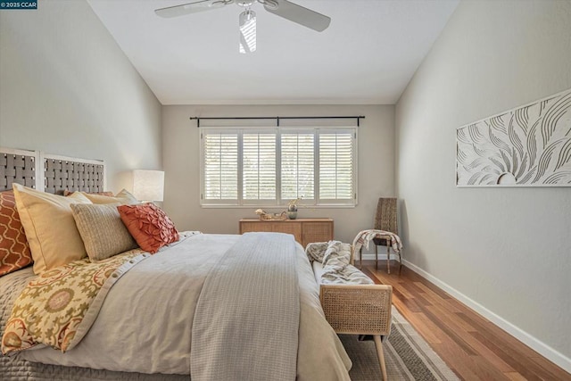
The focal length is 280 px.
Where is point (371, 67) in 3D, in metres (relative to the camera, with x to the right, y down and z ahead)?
(1.17, -1.67, 3.83)

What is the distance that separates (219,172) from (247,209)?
0.76m

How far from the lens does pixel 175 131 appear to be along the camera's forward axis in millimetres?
4637

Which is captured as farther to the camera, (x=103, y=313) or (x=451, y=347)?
(x=451, y=347)

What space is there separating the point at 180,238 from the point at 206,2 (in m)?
1.84

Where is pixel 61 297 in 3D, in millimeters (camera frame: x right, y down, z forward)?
(-1078, 514, 1354)

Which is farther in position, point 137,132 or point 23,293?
point 137,132

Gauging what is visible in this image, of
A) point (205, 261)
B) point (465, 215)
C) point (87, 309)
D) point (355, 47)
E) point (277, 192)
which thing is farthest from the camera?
point (277, 192)

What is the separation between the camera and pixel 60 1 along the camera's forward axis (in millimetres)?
2529

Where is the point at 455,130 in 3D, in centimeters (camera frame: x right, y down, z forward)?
(181, -64, 301)

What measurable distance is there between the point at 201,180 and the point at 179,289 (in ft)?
11.2

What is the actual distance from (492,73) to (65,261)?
352 centimetres

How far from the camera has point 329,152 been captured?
15.2 feet

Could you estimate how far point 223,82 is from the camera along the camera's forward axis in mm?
4117

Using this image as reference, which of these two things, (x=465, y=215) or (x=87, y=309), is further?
(x=465, y=215)

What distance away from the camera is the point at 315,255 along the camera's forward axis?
261 centimetres

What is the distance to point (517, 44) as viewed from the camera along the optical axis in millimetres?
2199

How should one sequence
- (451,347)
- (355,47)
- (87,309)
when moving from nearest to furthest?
(87,309) < (451,347) < (355,47)

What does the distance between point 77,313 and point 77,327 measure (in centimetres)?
6

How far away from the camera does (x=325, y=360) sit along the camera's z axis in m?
1.23

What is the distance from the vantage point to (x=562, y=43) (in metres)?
1.84

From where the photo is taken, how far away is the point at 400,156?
4441mm

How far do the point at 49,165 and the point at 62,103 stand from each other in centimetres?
61
